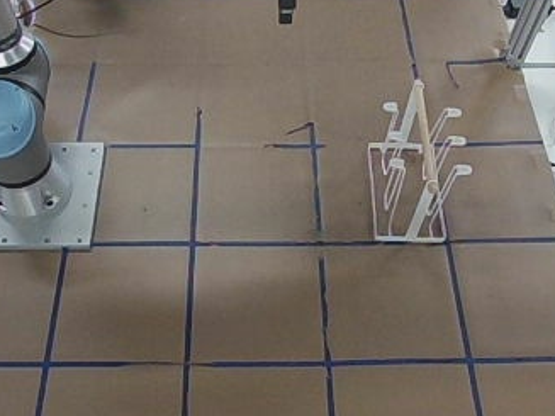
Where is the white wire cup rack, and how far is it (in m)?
(413, 177), 1.237 m
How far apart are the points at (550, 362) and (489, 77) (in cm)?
67.7
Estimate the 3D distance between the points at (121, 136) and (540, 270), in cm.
86.5
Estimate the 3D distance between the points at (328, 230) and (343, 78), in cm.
41.0
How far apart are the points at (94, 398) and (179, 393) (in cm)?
14.0
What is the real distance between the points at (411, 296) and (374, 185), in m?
0.246
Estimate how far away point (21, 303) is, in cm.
112.0
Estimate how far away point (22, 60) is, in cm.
107.5
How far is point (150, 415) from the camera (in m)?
1.018
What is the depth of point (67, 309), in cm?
111.6
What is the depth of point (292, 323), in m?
1.095
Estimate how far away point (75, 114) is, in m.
1.342
